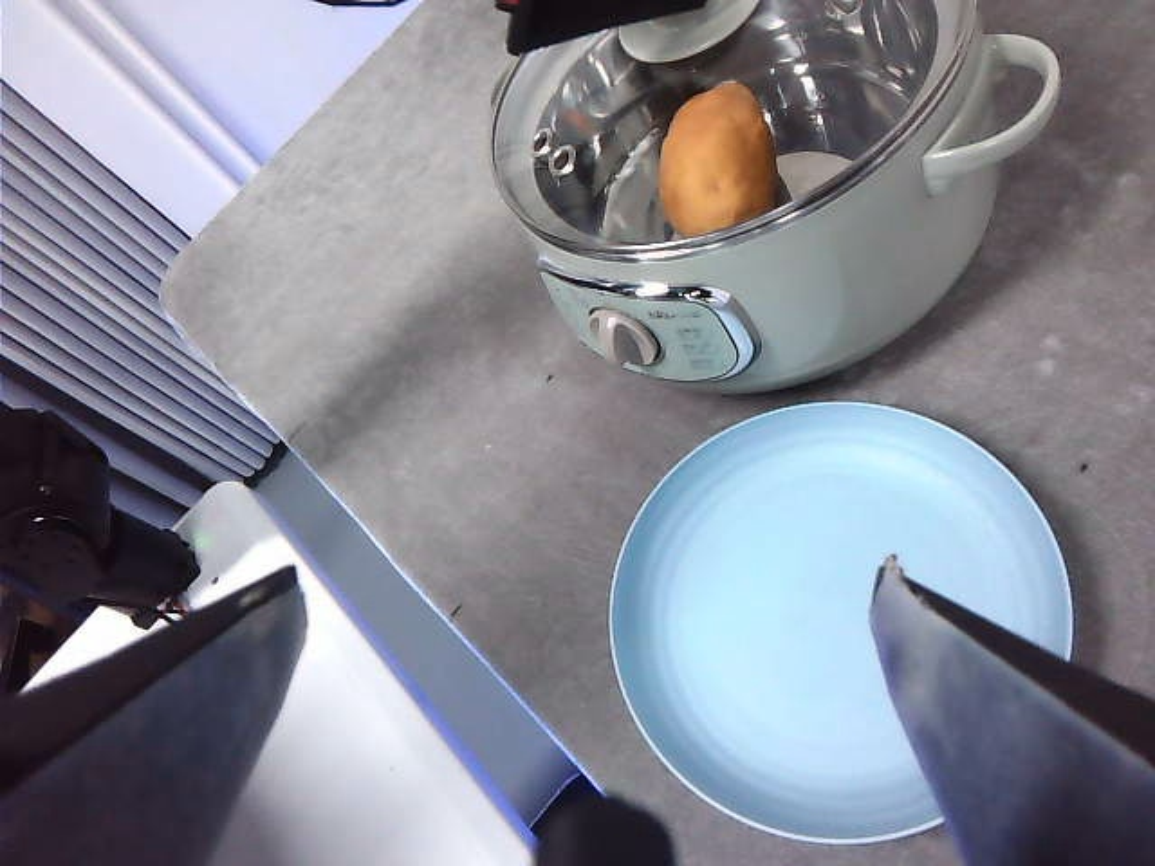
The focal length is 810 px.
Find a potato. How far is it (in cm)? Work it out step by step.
Location: (715, 166)
Opposite edges: (659, 177), (772, 139)
Apparent size = √((772 − 659)² + (177 − 139)²) = 119 px
Physical size ≈ 6.1 cm
Distance = focal length × physical size / apparent size = 810 × 6.1 / 119 = 41.5 cm
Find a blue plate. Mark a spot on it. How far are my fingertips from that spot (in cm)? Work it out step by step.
Where the fingertips would meet: at (591, 587), depth ≈ 13.4 cm
Blue plate: at (755, 549), depth ≈ 41.0 cm
Ahead = object depth − fingertip depth = 41.0 − 13.4 = 27.6 cm
Right of the fingertips ≈ 8.2 cm
Down from the fingertips ≈ 3.4 cm
Distance = √(ahead² + right² + down²) = √(27.6² + 8.2² + 3.4²) = 29.0 cm
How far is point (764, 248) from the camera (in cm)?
34.6
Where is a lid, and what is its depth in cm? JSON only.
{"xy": [843, 73], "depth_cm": 46.0}
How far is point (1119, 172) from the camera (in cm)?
43.0
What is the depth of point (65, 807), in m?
0.078
